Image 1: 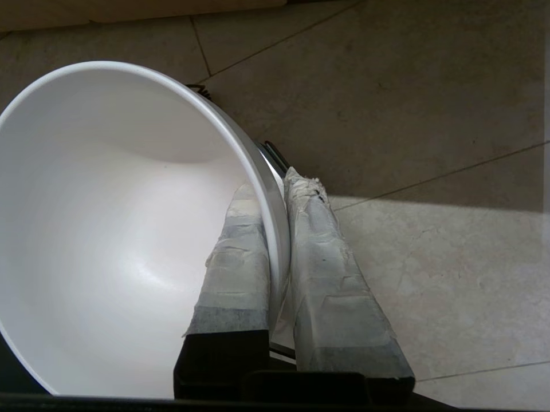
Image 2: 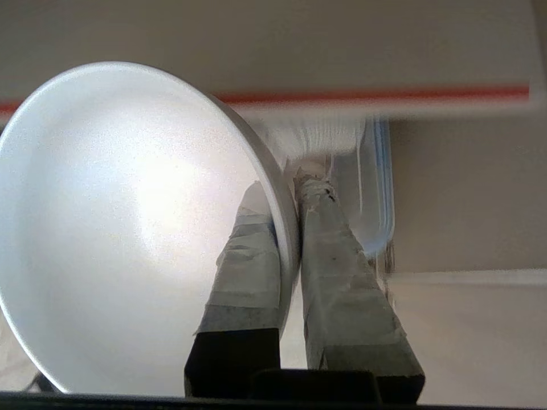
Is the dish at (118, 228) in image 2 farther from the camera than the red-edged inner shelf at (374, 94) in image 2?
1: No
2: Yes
1
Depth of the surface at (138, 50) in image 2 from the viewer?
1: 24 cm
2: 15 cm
1
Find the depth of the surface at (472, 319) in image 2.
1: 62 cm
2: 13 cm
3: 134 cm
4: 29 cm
4
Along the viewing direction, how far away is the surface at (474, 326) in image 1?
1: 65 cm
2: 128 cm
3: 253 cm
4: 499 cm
1
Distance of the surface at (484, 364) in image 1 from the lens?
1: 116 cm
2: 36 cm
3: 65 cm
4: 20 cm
3
